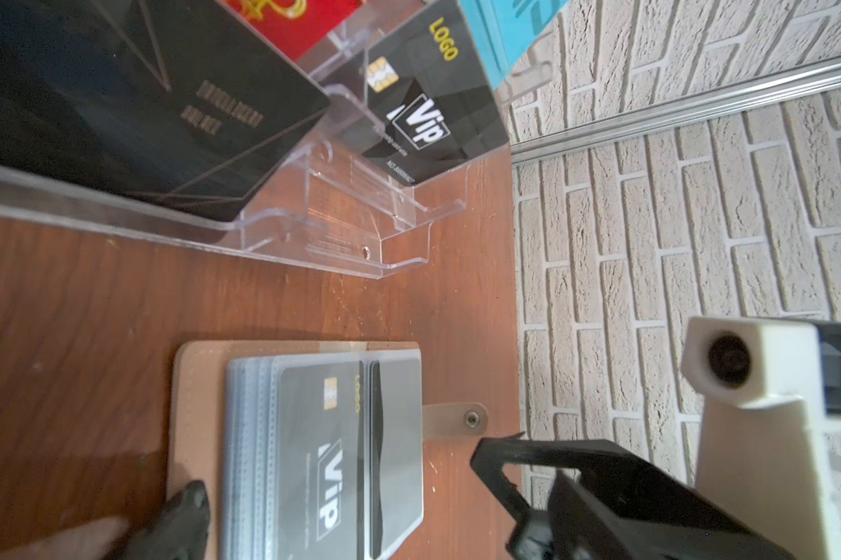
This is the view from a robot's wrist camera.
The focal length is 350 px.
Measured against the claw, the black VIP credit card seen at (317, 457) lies left.
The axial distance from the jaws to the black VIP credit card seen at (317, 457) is 1.1 in.
